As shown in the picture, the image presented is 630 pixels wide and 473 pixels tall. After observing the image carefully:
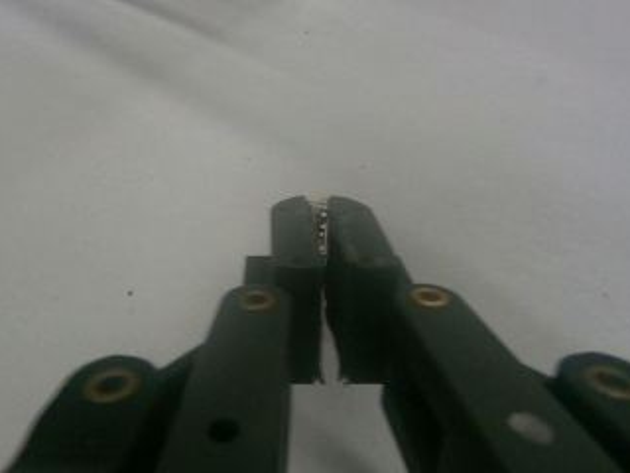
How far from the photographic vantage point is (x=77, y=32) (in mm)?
202

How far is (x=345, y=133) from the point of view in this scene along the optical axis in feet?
0.538

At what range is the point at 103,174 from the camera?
0.157 metres

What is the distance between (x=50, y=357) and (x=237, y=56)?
142mm

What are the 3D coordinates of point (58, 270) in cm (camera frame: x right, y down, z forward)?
(-8.6, 1.2, 13.7)

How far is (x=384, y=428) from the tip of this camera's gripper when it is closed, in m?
0.047

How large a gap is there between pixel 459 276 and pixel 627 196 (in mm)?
66

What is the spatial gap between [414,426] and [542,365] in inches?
2.76

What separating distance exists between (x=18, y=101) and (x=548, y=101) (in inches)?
8.66

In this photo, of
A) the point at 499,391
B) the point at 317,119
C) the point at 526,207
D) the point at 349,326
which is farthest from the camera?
the point at 317,119

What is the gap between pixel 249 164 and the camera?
0.158 meters

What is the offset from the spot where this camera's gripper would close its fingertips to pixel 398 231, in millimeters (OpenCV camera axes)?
(26, -8, 29)

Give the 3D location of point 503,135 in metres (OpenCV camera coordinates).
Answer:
(0.069, -0.037, 0.162)

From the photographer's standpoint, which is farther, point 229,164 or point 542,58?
point 542,58

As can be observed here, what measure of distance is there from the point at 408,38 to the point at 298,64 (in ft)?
0.166

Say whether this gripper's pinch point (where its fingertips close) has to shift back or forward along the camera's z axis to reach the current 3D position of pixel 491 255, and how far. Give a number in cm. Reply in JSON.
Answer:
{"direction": "forward", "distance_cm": 2.5}

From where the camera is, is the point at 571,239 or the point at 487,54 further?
the point at 487,54

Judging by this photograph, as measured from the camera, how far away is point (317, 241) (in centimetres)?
9.2

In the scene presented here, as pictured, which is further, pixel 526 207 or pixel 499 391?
pixel 526 207

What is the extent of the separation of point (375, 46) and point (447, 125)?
0.054 m

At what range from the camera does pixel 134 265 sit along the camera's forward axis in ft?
0.452

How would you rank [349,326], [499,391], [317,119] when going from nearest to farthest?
[499,391] < [349,326] < [317,119]

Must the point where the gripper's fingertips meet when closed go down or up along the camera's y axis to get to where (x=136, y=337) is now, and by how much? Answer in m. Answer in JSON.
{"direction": "down", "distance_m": 0.024}

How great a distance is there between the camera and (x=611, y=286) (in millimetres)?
132

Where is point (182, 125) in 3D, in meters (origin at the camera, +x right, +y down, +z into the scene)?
(-0.054, -0.045, 0.169)

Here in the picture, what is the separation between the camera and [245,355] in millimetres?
61

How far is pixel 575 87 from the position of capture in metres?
0.173
